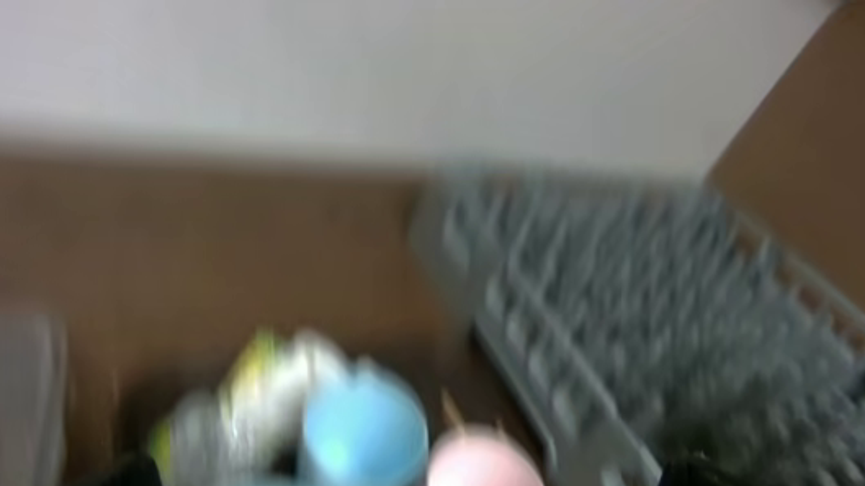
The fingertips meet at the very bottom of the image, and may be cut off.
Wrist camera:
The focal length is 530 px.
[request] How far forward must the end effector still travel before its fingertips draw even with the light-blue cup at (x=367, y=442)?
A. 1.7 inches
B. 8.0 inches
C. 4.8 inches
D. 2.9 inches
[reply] B
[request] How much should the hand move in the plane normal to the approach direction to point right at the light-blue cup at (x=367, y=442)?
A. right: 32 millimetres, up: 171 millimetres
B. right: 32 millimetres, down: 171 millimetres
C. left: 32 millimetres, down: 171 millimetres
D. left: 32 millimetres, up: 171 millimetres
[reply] C
